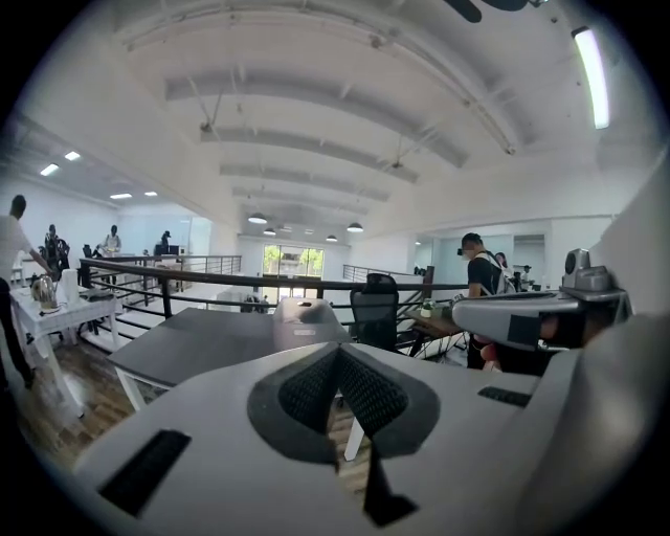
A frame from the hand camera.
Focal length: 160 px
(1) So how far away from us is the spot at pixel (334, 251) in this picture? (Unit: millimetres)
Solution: 7316 mm
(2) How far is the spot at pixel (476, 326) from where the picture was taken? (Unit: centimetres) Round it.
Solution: 10 cm
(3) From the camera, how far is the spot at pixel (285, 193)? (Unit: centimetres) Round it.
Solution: 543 cm
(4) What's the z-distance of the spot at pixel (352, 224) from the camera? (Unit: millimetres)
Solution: 5072 mm
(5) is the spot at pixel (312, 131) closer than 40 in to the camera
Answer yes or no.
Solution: no
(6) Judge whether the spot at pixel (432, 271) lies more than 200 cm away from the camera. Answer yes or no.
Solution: yes
